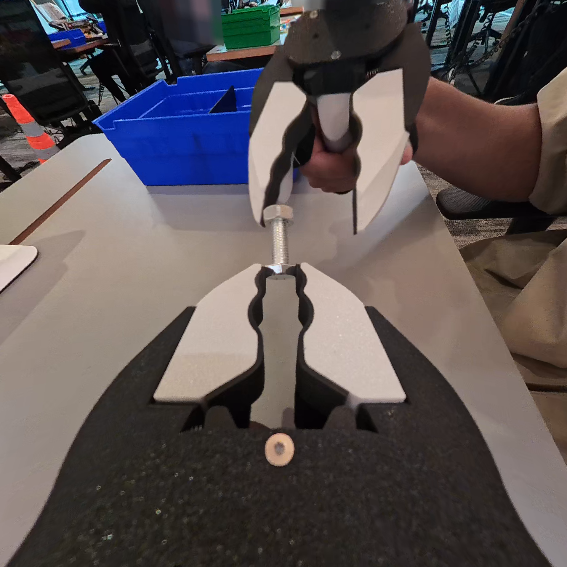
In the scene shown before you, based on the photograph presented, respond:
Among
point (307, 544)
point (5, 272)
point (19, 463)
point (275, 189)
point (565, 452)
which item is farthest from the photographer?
point (5, 272)

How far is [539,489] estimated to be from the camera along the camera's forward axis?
0.139 metres

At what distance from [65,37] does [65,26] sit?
1.990 feet

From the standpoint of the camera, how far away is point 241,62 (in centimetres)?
139.4

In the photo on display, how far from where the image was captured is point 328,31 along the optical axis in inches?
5.77

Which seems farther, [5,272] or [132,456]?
[5,272]

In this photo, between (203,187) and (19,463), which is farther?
(203,187)

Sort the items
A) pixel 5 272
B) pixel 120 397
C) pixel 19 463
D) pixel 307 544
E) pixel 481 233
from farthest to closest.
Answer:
pixel 481 233, pixel 5 272, pixel 19 463, pixel 120 397, pixel 307 544

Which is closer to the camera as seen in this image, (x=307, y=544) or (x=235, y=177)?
(x=307, y=544)

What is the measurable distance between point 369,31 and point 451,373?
0.232 meters

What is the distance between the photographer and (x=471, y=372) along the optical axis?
0.593 ft

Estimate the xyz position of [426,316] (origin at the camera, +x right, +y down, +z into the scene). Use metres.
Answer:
(0.126, 0.029, 0.212)

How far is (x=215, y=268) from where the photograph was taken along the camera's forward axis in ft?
0.903

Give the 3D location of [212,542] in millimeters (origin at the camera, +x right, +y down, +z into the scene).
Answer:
(-11, 41, 38)

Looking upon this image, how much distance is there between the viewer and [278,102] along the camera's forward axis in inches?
5.84

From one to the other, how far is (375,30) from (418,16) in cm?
646.0

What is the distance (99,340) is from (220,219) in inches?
7.80

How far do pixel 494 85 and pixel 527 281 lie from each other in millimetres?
3012

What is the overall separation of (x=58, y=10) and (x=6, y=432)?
14.612ft

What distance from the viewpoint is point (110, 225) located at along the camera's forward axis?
35.2cm

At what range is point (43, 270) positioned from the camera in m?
0.304

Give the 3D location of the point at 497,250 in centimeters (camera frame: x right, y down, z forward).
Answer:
(30.0, -4.7, 33.7)

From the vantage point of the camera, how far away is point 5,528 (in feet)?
0.499
